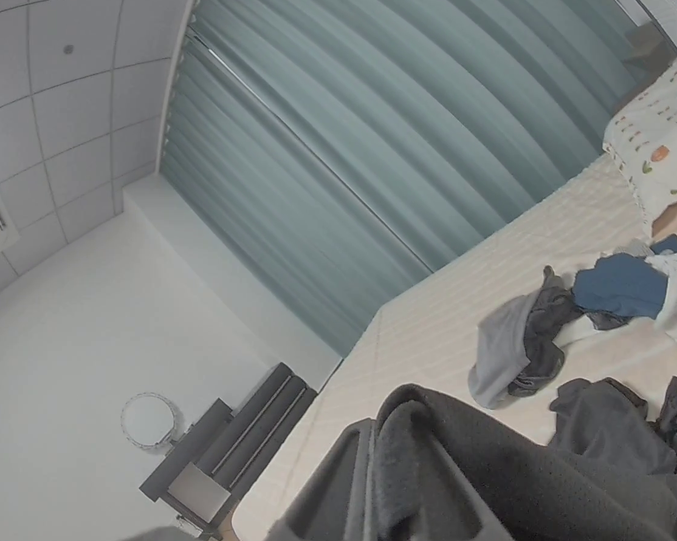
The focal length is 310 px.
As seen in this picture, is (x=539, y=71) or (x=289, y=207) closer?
(x=539, y=71)

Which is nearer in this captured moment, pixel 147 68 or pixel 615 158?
pixel 615 158

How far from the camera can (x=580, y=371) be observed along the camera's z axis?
0.43m

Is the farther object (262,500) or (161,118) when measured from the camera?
(161,118)

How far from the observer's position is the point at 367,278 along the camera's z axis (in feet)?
7.77

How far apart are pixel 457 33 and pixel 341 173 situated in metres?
1.07

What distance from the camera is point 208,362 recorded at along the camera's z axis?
295.4cm

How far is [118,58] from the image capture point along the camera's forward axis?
1.70m

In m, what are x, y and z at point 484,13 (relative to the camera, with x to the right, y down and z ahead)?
(0.618, -1.143, 1.040)

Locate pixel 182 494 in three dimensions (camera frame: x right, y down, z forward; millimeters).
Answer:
(-1403, 1939, 2287)

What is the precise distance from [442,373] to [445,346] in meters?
0.12

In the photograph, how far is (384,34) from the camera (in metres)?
1.33

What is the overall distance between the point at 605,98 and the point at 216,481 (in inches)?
139.19

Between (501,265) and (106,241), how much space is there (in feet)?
11.85

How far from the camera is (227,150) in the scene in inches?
94.53

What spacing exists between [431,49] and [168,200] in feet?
9.52

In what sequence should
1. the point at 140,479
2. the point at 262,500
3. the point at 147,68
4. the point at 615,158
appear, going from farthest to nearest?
the point at 140,479, the point at 147,68, the point at 262,500, the point at 615,158

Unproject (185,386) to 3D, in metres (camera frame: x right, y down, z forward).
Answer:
(-1.458, 1.090, 2.767)

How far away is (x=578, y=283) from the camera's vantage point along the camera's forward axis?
18.73 inches

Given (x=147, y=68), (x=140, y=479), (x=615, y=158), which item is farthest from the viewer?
(x=140, y=479)

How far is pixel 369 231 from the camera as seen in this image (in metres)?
2.09

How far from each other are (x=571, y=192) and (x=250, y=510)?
5.559ft

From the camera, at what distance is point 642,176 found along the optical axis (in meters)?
0.48
